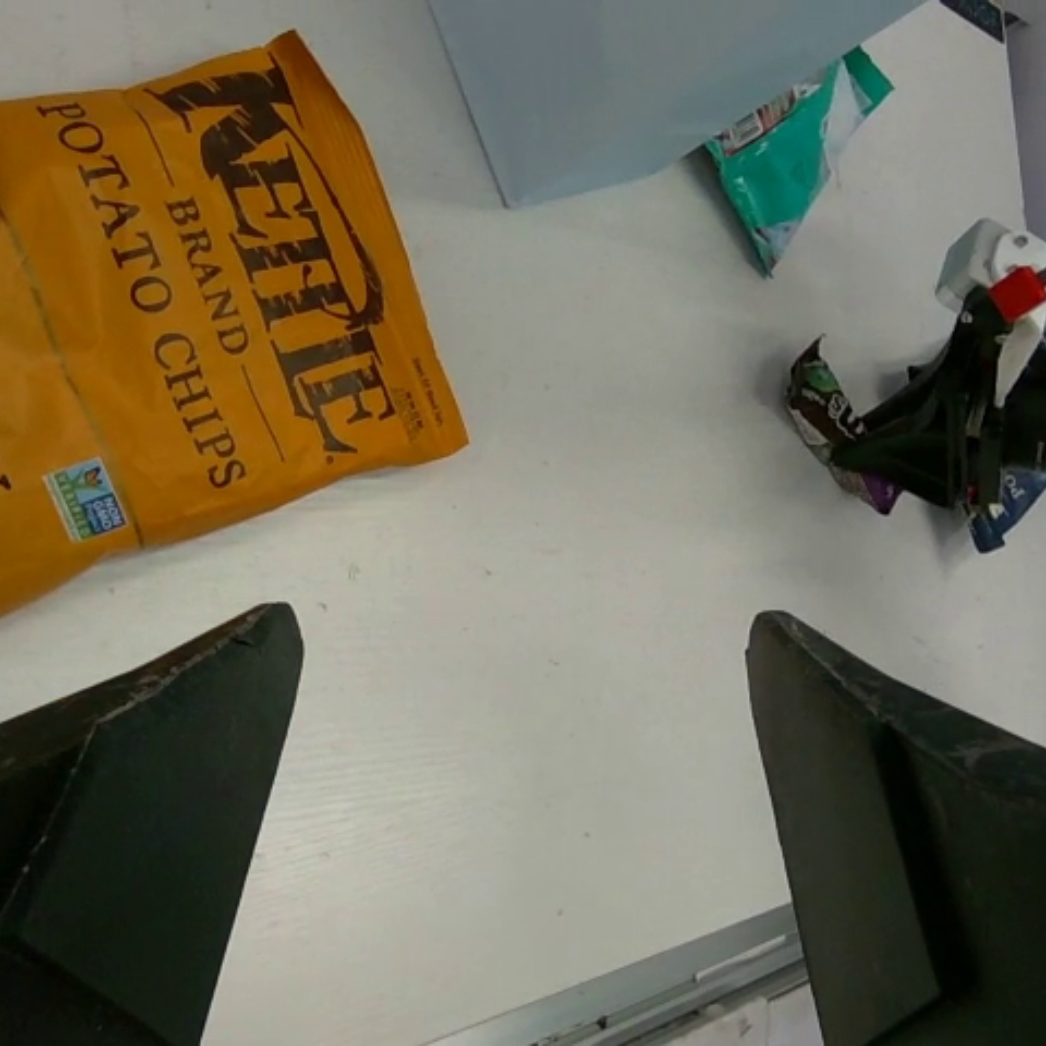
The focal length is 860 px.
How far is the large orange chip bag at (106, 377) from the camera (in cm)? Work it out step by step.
True size ≈ 14.6 cm
Edge pixels: (8, 103), (165, 542)
Size in pixels = √((165 - 8)² + (542 - 103)²) = 466 px
Depth = focal length · true size / size in pixels = 860 · 14.6 / 466 = 26.9 cm
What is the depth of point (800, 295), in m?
0.556
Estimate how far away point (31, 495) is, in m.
0.263
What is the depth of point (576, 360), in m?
0.443
